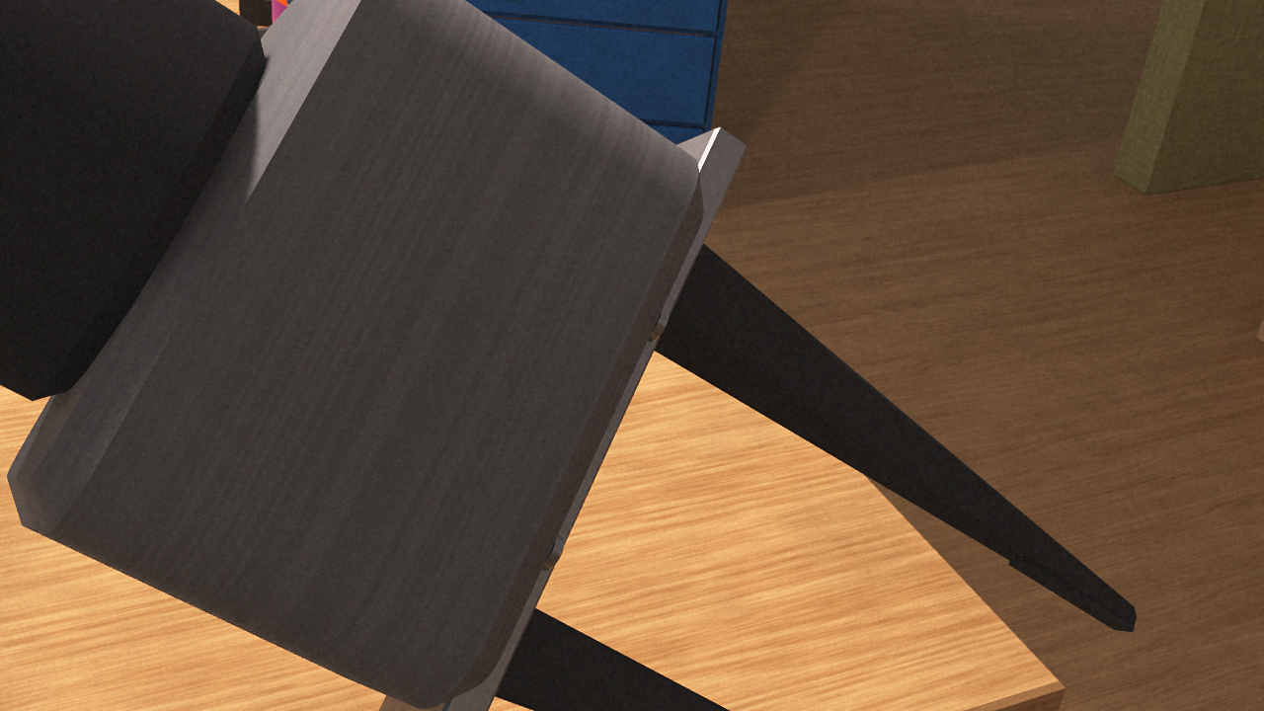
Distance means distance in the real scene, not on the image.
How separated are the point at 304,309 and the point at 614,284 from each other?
41 mm

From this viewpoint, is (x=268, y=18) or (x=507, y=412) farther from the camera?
(x=268, y=18)

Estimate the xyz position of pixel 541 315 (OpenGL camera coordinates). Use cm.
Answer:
(-1.1, 0.5, -18.7)

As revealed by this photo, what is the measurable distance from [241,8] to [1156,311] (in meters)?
2.054

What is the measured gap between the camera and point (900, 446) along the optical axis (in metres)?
0.235

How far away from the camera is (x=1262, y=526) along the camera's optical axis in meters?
2.060

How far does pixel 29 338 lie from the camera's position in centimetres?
17.0

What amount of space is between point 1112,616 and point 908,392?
2037 millimetres

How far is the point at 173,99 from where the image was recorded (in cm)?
16.8

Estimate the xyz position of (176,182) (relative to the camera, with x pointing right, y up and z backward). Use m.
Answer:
(-0.051, 0.019, -0.167)

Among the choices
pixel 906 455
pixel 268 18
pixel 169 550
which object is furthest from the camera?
pixel 268 18

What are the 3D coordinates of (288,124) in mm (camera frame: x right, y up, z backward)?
(-40, 27, -174)

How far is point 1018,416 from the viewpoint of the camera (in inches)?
88.19

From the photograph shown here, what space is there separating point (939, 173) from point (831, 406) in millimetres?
2829

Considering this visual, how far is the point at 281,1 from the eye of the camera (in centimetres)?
78.2

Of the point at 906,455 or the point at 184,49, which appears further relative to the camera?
the point at 906,455

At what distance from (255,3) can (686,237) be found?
715mm

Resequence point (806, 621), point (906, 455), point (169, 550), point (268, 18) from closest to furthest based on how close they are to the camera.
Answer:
point (169, 550) < point (906, 455) < point (806, 621) < point (268, 18)

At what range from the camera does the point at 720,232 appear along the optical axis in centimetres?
265.9

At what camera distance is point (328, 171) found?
0.176m

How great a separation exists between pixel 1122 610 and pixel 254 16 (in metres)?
0.712

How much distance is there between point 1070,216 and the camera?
2857 mm

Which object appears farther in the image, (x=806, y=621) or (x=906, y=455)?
(x=806, y=621)
